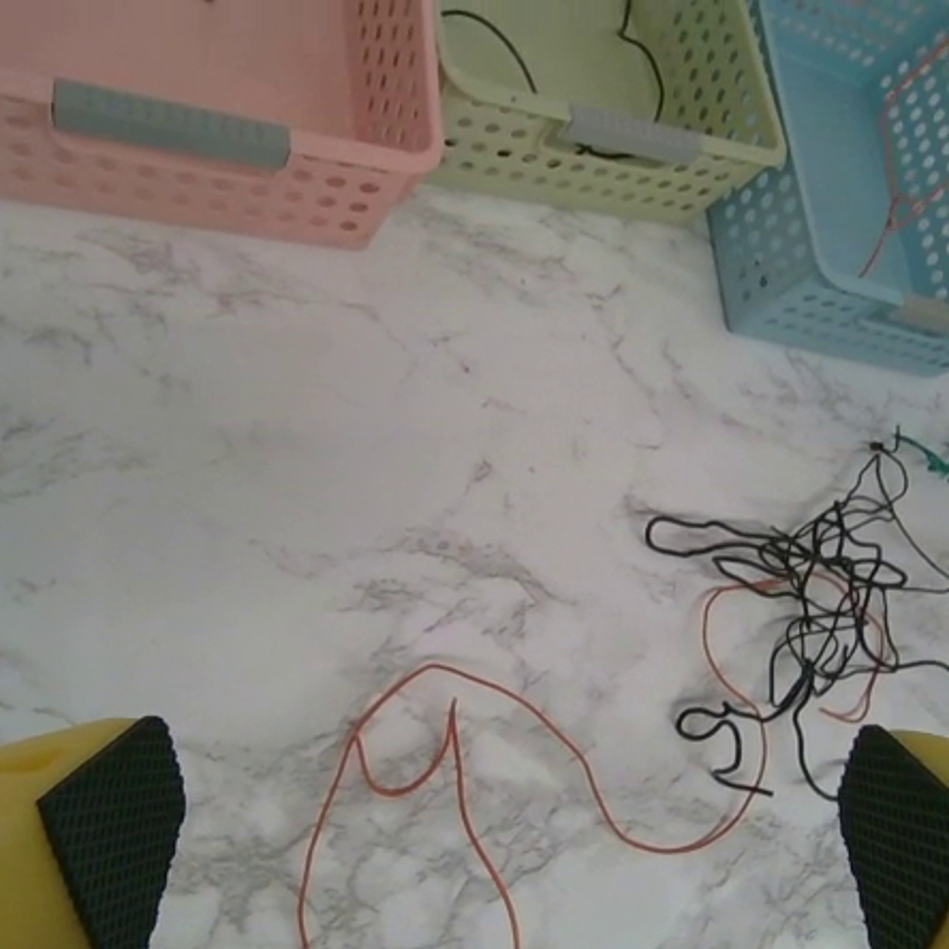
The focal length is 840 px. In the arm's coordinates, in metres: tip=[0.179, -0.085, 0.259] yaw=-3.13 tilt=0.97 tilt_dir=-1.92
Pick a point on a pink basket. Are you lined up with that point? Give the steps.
Pink basket: at (131, 73)
Spot straight below the gripper: (203, 809)
Error right in the picture ≈ -0.078 m
Error up in the picture ≈ 0.318 m
Picture right, in the arm's axes = (cos(yaw), sin(yaw)) = (cos(-3.13), sin(-3.13)) = (-1.000, -0.012)
Picture up, in the arm's axes = (-sin(yaw), cos(yaw)) = (0.012, -1.000)
Move = error right * picture right + error up * picture up = -0.078 * (-1.000, -0.012) + 0.318 * (0.012, -1.000) = (0.082, -0.317) m
Target = tip + move = (0.179, -0.085) + (0.082, -0.317) = (0.261, -0.402) m
Distance to move = sqrt(0.082^2 + (-0.317)^2) = 0.327 m
Lined up (within 0.02 m)? 0.327 >= 0.02, so no
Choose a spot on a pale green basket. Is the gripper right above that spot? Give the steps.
Pale green basket: at (520, 139)
Spot straight below the gripper: (203, 809)
Error right in the picture ≈ 0.099 m
Error up in the picture ≈ 0.314 m
Picture right, in the arm's axes = (cos(yaw), sin(yaw)) = (cos(-3.13), sin(-3.13)) = (-1.000, -0.012)
Picture up, in the arm's axes = (-sin(yaw), cos(yaw)) = (0.012, -1.000)
Move = error right * picture right + error up * picture up = 0.099 * (-1.000, -0.012) + 0.314 * (0.012, -1.000) = (-0.095, -0.315) m
Target = tip + move = (0.179, -0.085) + (-0.095, -0.315) = (0.084, -0.400) m
Distance to move = sqrt((-0.095)^2 + (-0.315)^2) = 0.329 m
Lined up (within 0.02 m)? 0.329 >= 0.02, so no
